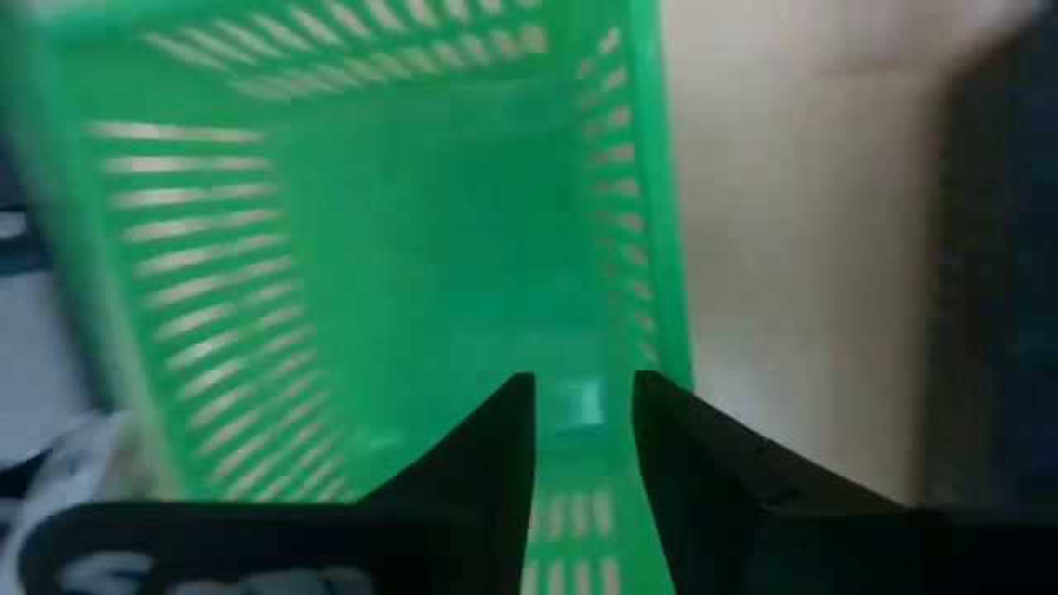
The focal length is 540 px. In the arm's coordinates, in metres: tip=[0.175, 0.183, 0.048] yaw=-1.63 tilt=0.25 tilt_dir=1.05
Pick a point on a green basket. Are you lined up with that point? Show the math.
Green basket: pixel (351, 180)
Spot straight below the gripper: (605, 322)
Offset right in the image ≈ -0.076 m
Offset up in the image ≈ 0.041 m
Image right, in the arm's axes = (cos(yaw), sin(yaw)) = (cos(-1.63), sin(-1.63)) = (-0.059, -0.998)
Image up, in the arm's axes = (-sin(yaw), cos(yaw)) = (0.998, -0.059)
Move = offset right * image right + offset up * image up = -0.076 * (-0.059, -0.998) + 0.041 * (0.998, -0.059) = (0.045, 0.073) m
New position = tip + move = (0.175, 0.183) + (0.045, 0.073) = (0.220, 0.256) m
Distance to move = sqrt(0.045^2 + 0.073^2) = 0.086 m
Lined up (within 0.02 m)? 0.086 >= 0.02, so no
